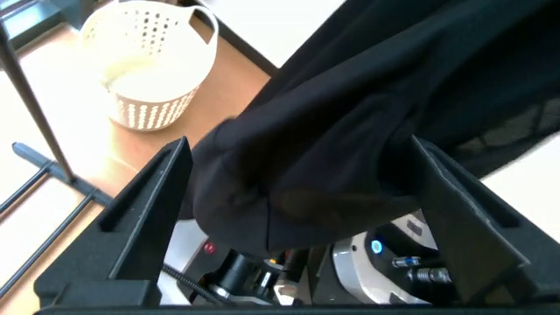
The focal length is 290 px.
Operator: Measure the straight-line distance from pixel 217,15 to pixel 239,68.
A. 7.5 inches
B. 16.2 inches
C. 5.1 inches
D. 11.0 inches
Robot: D
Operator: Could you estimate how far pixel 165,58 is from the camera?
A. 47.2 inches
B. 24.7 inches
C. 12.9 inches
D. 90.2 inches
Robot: A
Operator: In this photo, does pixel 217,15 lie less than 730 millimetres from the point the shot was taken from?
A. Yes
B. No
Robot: B
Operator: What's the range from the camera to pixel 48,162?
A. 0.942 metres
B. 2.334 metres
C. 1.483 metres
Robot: A
